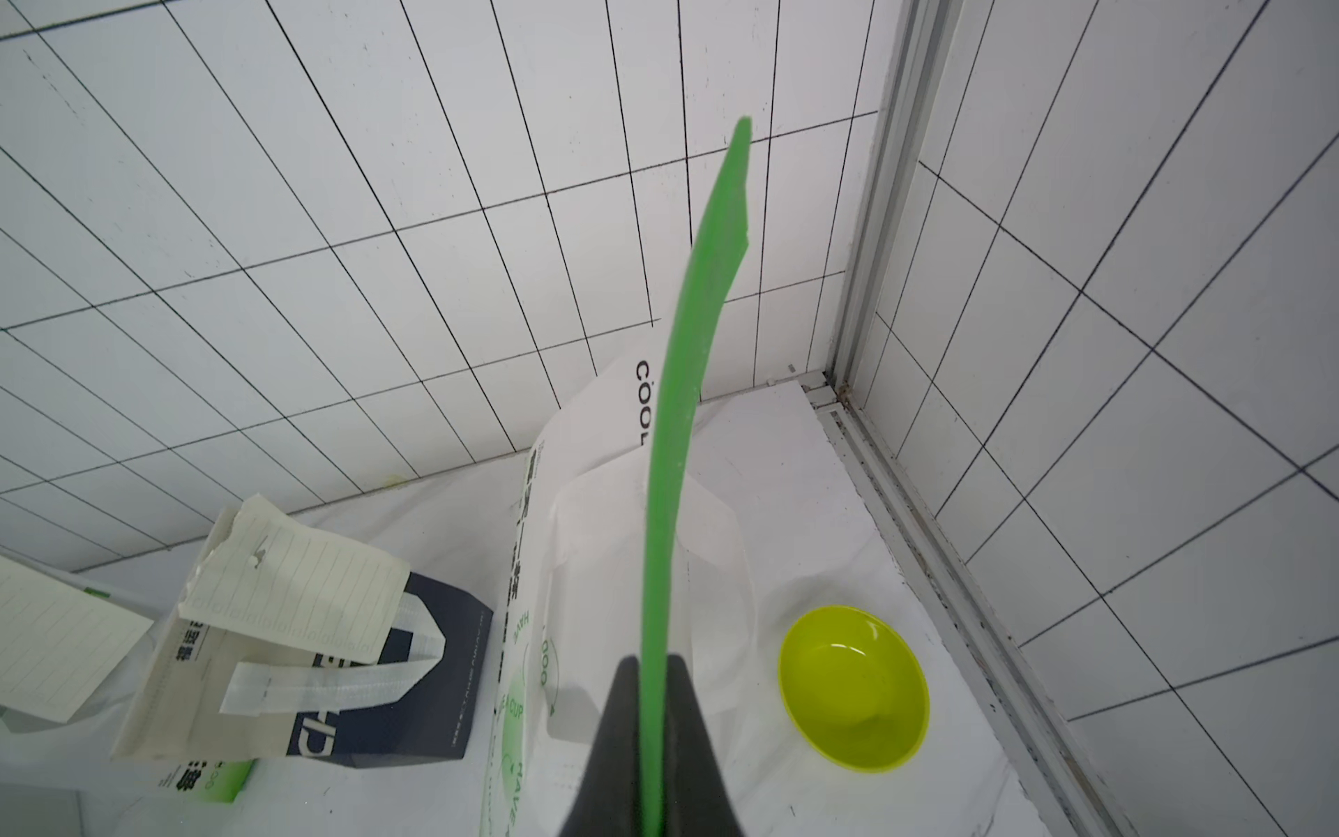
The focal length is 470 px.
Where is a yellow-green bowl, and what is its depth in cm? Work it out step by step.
Location: (853, 681)
Opposite edges: (798, 727), (910, 649)
Size in the image = √((910 − 798)² + (727 − 649)²) = 136 px
Real size ≈ 11.0 cm
Depth = focal length × real size ÷ size in the image = 470 × 11.0 ÷ 136 = 38.0 cm
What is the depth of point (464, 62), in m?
0.34
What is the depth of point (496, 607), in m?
0.50
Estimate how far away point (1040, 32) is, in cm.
29.2
